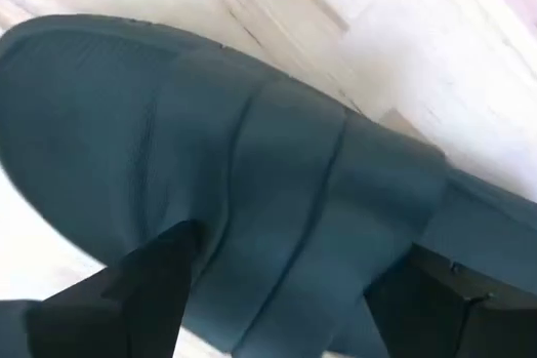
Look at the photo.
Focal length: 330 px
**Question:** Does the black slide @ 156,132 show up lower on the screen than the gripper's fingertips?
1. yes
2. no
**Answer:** 2.

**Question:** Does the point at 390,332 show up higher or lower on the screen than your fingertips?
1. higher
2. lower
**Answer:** 2.

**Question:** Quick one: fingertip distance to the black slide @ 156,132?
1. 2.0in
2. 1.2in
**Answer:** 1.

